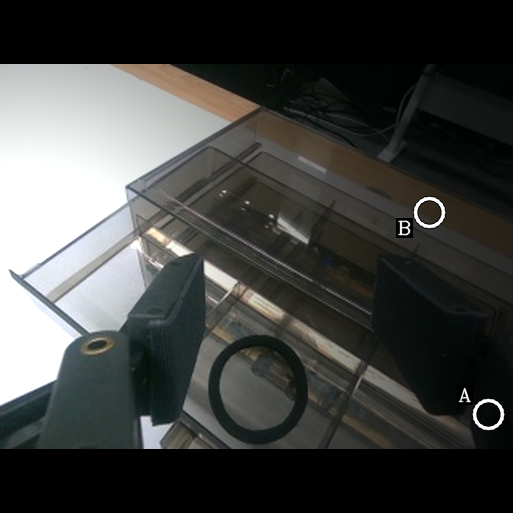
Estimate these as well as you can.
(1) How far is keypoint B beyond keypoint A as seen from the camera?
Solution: Relative to keypoint A, keypoint B is further back by 6.6 inches.
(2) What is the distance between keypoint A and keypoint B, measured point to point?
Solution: The segment joining keypoint A and keypoint B has a length of 7.5 inches.
